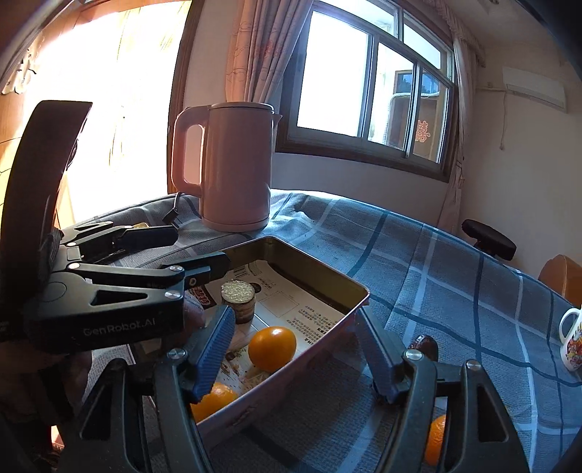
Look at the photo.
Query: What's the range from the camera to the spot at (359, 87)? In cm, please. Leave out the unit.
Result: 115.7
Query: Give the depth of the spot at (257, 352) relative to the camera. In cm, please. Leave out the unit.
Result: 15.6
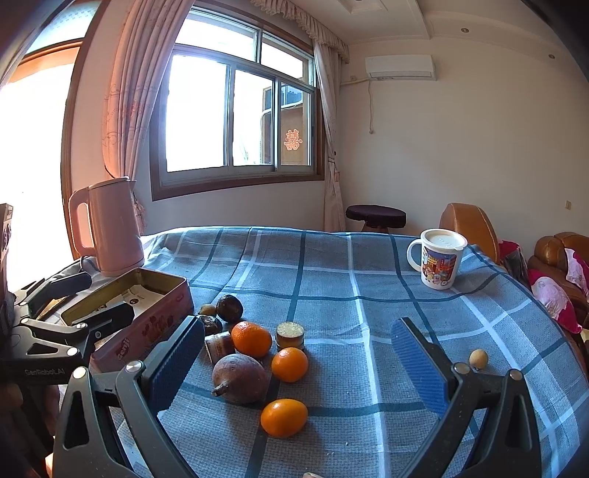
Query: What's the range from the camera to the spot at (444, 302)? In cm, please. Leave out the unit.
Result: 33.9
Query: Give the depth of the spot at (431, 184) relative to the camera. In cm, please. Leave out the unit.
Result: 203.0
